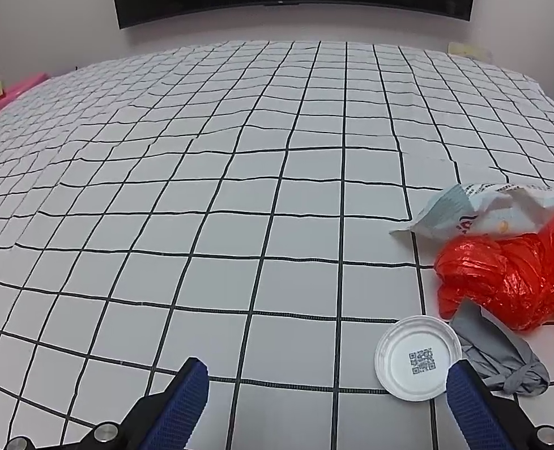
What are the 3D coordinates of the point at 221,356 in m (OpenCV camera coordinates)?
(-0.029, 0.064, 0.163)

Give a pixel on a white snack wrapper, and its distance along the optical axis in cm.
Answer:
(476, 211), 14.7 cm

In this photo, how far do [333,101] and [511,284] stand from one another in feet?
0.933

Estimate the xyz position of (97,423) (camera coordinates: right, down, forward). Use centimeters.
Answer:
(-9.7, 9.5, 14.0)

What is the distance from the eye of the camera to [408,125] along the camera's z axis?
12.49 inches

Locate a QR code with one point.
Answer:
[417,359]

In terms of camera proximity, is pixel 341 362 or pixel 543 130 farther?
pixel 543 130

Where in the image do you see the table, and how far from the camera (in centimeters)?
[158, 231], 23.4 centimeters

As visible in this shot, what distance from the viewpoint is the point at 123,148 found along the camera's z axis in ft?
1.090

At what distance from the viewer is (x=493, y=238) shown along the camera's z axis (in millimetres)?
154

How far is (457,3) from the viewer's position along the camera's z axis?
0.973m

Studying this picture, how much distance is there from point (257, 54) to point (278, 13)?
2.848 feet

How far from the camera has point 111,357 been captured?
0.167 meters

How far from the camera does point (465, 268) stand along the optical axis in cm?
14.9

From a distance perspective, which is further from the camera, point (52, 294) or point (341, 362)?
point (52, 294)

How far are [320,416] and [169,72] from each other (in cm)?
53.7

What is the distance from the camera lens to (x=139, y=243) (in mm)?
228

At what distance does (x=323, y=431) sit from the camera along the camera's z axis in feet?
0.430

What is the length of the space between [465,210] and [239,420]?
5.70 inches

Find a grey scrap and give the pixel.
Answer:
(504, 361)

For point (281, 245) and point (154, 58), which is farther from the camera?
point (154, 58)
